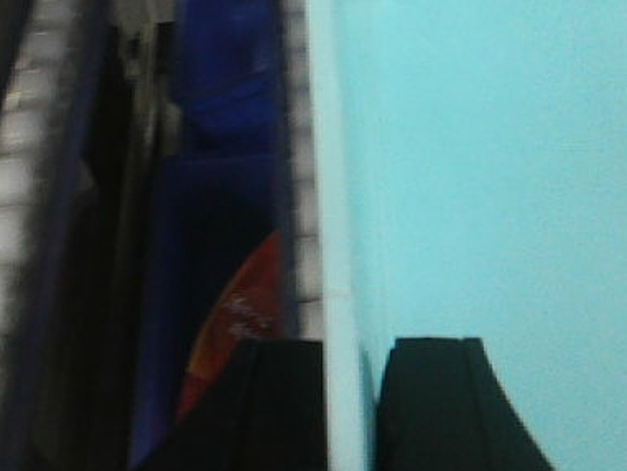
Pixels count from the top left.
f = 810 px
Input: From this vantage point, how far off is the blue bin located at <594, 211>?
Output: 201mm
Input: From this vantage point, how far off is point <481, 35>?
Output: 221mm
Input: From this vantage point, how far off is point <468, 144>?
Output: 214mm
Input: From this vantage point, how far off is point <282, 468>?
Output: 89mm
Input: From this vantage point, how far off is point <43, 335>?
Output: 420mm
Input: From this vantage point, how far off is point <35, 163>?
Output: 477mm
